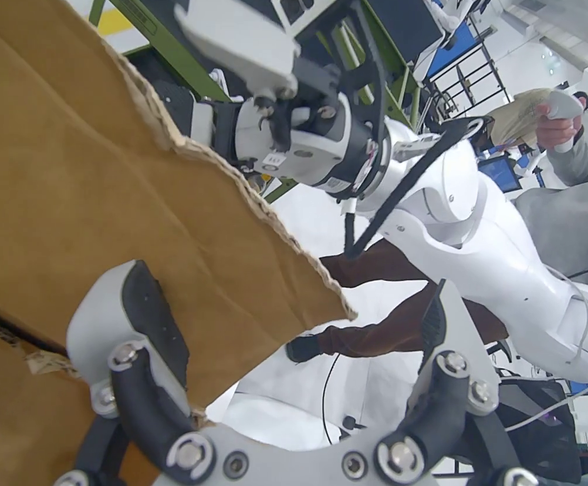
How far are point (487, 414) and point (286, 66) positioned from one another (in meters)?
0.17

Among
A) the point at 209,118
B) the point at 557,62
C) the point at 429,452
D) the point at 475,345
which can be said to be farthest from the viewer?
the point at 557,62

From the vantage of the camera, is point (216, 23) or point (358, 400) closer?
point (216, 23)

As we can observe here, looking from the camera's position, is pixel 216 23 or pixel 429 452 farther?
pixel 216 23

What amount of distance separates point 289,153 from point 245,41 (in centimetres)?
6.8

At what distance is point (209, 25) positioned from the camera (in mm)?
117

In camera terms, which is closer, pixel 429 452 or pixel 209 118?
pixel 429 452

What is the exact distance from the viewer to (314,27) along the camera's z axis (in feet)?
0.65

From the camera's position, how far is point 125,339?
83 millimetres

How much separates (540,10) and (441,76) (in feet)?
8.47

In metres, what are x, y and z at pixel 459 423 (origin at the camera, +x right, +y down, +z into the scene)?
(0.041, 0.045, 0.064)

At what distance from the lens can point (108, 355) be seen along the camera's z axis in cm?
8.1

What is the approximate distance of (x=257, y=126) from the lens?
0.632ft

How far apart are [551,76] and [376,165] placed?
6.39 meters

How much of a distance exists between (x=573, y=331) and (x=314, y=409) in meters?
1.06

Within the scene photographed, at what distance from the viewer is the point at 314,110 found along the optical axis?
17.3cm

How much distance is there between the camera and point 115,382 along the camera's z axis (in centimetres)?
7.2

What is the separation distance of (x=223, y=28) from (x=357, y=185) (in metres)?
0.13

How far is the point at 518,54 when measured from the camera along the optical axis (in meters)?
4.58

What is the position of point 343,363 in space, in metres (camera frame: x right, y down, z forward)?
(0.253, 0.618, 1.392)

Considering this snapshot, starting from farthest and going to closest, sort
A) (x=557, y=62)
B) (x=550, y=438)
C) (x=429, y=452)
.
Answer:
1. (x=557, y=62)
2. (x=550, y=438)
3. (x=429, y=452)

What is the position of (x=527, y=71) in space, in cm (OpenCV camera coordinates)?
(385.0, -284.2, 450.0)

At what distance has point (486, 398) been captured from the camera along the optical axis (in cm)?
7.3
